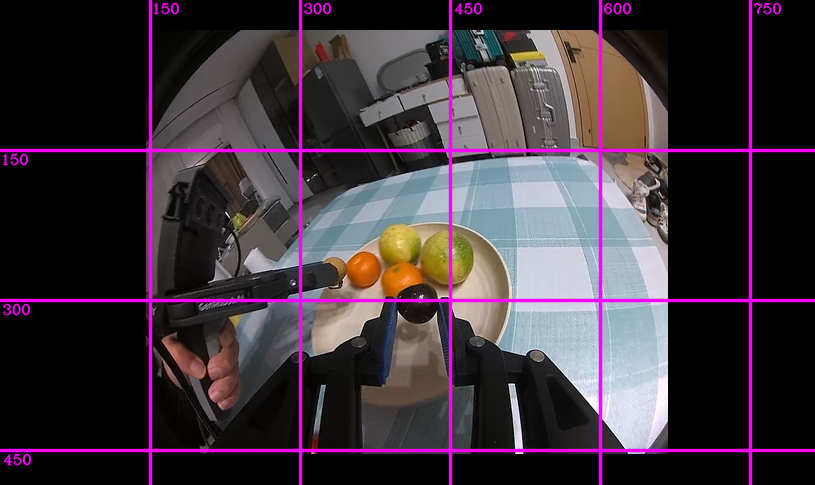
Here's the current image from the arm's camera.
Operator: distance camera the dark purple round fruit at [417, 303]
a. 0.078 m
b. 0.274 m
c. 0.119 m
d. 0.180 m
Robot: c.
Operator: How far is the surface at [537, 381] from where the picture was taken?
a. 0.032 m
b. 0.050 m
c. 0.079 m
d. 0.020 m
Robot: b.
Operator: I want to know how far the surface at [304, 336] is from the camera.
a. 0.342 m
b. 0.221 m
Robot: b.
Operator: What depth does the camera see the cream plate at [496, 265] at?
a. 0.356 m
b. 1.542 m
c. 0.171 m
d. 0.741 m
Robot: c.
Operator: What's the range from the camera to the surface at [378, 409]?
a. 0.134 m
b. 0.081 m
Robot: a.
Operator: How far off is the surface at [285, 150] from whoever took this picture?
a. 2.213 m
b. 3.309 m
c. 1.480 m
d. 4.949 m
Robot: a.
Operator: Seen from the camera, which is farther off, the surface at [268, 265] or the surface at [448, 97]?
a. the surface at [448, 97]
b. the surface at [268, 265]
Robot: a.
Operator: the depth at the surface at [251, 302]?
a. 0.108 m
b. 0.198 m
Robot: a.
